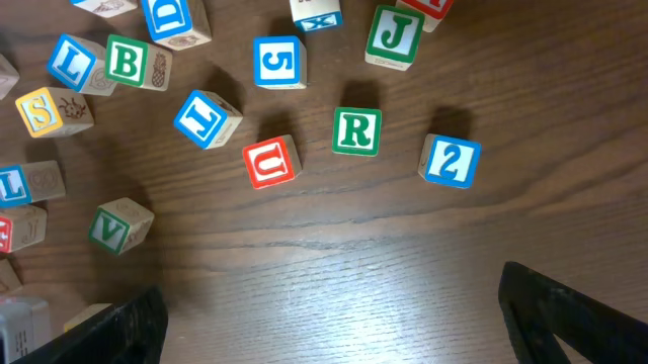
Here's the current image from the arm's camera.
Q: in the photo, which way should the gripper shift sideways to get in line with the cropped cube at <123, 221>?
(A) right (B) left
A: B
Q: To reach the cropped cube at <123, 221> in this image, which way should the green picture cube at <358, 121> go vertically?
(A) up (B) down
A: B
Q: In the camera image, which side of the gripper is the green picture cube at <358, 121> on: left or right?
(A) right (B) left
A: A
Q: After a forward step of 300 mm, would the gripper's fingertips sit short of the green picture cube at <358, 121>?
(A) No (B) Yes
A: A
